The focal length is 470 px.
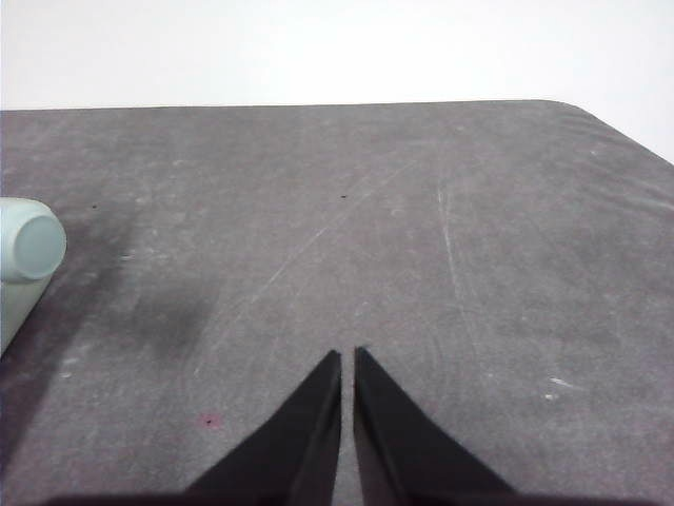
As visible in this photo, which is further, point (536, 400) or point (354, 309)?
point (354, 309)

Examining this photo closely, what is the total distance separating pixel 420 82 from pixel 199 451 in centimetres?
59.0

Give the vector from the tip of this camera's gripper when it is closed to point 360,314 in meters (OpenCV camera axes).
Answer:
(0.009, 0.012, 0.191)

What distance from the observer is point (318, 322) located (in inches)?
12.09

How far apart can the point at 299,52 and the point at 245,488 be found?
25.79 inches

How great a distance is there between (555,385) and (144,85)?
0.622 meters

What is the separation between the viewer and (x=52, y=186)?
17.97 inches

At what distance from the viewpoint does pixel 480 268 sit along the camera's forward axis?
0.360 m

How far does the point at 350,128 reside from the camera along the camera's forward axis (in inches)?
24.05

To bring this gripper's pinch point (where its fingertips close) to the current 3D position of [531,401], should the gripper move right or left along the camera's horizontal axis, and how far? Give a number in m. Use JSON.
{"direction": "right", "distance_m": 0.100}

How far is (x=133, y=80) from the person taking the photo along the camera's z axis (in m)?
0.644

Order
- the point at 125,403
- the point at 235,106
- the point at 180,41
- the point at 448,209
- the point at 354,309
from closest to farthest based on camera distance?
1. the point at 125,403
2. the point at 354,309
3. the point at 448,209
4. the point at 180,41
5. the point at 235,106

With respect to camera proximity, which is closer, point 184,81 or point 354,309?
point 354,309

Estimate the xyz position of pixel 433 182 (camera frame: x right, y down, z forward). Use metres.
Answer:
(0.089, -0.070, 0.482)

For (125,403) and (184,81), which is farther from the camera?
(184,81)

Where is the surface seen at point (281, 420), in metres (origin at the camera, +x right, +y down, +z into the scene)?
(-0.012, 0.031, 0.086)

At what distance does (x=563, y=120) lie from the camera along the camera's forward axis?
0.657 metres

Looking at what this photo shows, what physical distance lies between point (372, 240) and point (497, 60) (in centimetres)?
43.2

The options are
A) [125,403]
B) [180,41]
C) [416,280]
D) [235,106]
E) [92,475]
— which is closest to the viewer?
[92,475]

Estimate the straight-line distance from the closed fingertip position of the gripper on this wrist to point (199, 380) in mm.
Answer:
170

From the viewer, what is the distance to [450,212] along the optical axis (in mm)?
432

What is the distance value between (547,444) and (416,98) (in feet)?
1.819

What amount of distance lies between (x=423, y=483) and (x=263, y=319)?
0.816ft

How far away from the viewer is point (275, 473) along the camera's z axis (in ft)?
0.233

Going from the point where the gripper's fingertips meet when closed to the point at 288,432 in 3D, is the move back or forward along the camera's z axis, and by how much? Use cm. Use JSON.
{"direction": "back", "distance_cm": 4.1}

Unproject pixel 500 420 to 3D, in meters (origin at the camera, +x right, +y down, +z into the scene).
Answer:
(0.081, 0.088, 0.249)

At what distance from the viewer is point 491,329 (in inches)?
12.00
